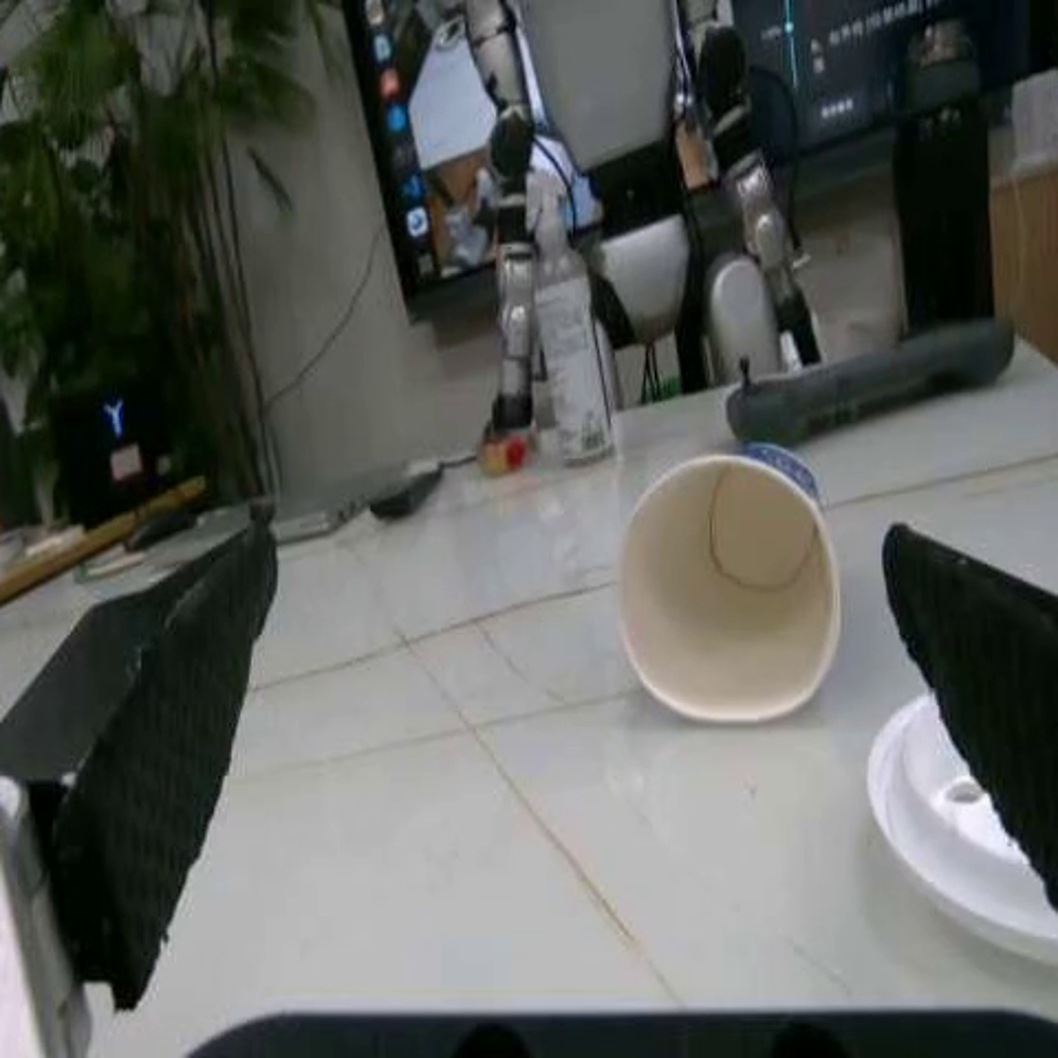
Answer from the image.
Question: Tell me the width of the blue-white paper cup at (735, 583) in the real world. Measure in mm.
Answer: 87mm

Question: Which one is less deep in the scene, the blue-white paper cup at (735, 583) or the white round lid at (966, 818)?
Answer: the white round lid

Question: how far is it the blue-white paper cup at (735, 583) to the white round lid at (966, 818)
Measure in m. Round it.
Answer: 0.12m

